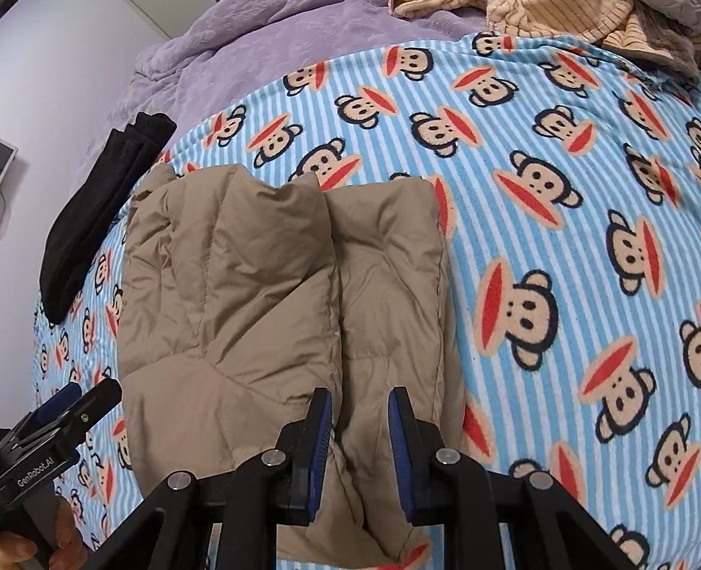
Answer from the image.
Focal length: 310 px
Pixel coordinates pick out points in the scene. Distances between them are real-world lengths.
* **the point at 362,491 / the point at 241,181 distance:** 18.7 cm
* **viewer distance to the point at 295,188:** 18.2 cm
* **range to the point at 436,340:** 16.5 cm
